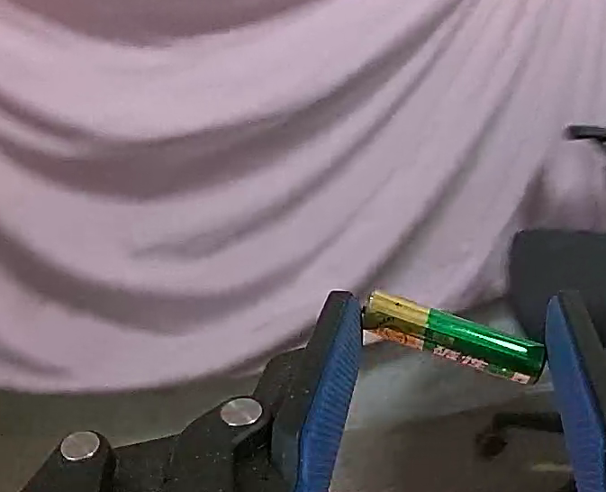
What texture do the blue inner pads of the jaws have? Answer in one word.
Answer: Ridged
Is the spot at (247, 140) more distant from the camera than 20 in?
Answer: Yes.
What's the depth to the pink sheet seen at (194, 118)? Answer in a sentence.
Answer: That's 36.2 in.
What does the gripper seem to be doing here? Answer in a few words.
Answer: Gripping a battery
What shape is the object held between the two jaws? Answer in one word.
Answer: Cylindrical
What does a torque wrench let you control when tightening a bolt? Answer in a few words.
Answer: The tightening torque applied
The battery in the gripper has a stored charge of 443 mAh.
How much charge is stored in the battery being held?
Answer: The battery has a stored charge of 443 mAh.
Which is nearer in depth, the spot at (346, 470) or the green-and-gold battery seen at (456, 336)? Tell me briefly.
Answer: The green-and-gold battery seen at (456, 336).
